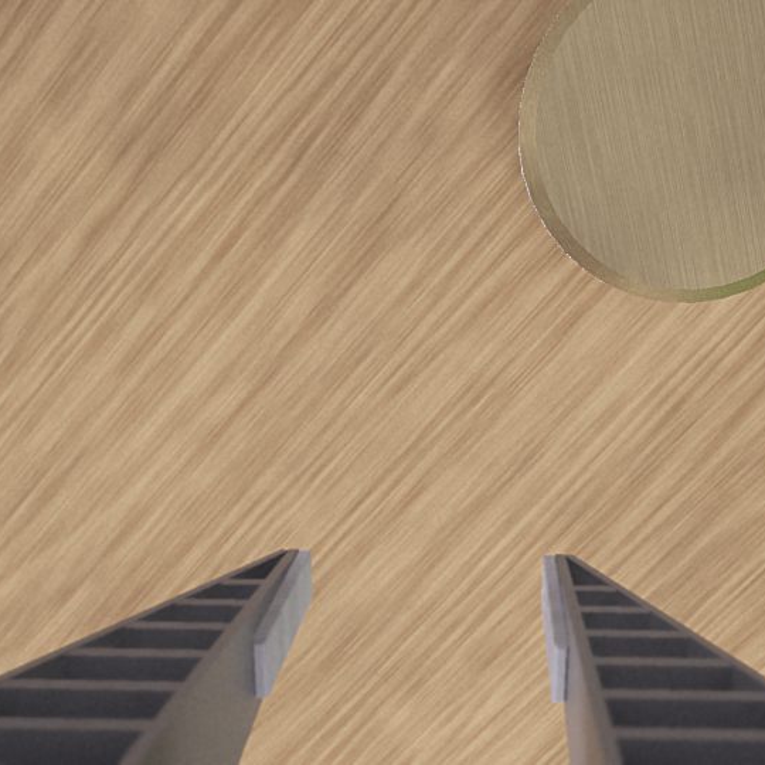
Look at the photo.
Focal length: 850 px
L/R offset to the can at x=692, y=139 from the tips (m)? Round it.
0.06 m to the right or so.
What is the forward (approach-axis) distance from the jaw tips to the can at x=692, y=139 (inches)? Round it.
3 in more.
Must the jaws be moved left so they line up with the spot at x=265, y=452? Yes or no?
yes
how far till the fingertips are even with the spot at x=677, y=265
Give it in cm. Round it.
About 8 cm.
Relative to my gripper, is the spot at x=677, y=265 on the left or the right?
My answer: right.
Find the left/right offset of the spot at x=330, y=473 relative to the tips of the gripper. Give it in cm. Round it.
4 cm to the left, roughly.
